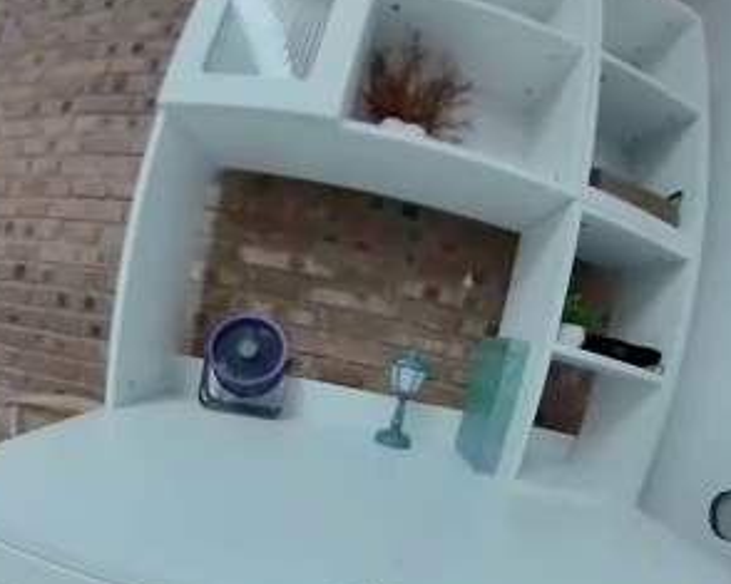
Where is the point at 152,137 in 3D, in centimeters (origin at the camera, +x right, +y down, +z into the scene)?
(-34.2, -27.1, 59.4)

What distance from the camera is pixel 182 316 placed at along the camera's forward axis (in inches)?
31.18

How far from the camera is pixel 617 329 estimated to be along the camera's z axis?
0.772 meters

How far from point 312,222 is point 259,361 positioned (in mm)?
364

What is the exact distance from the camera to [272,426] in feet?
2.094

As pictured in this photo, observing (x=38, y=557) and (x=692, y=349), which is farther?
(x=692, y=349)

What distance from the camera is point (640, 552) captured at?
13.89 inches

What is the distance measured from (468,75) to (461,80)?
3.9 centimetres

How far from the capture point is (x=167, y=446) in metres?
0.442

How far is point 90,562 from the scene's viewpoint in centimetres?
18.7

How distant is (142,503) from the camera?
0.284 metres

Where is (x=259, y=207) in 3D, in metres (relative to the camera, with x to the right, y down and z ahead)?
(-0.243, -0.203, 0.896)

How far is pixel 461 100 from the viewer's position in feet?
2.620

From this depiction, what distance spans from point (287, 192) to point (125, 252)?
419 millimetres

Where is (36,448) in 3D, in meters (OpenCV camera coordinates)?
(-0.390, 0.153, 0.330)

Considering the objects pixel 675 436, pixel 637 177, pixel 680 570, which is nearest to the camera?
pixel 680 570

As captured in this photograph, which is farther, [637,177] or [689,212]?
[637,177]

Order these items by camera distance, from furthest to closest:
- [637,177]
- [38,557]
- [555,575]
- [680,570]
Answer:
[637,177]
[680,570]
[555,575]
[38,557]

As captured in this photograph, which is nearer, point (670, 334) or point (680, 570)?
point (680, 570)

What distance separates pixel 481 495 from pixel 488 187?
0.526 m

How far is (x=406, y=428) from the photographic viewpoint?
0.767 m

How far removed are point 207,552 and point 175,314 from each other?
0.608 m

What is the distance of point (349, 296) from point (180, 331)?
38.6cm
